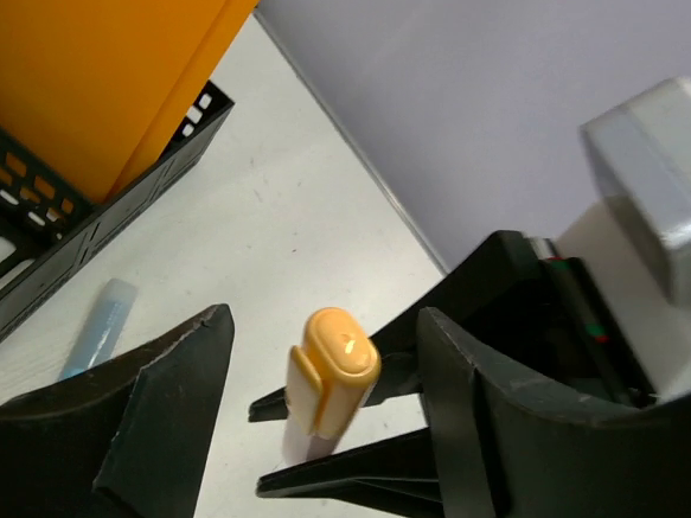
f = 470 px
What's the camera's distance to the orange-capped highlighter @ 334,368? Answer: Close to 114 millimetres.
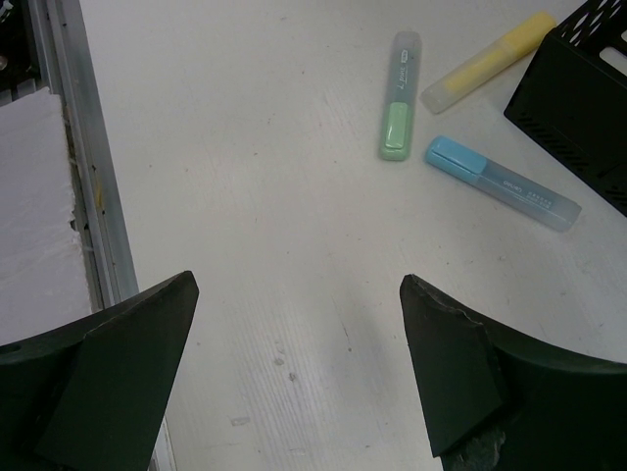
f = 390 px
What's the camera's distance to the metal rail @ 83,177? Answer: Close to 384 millimetres.
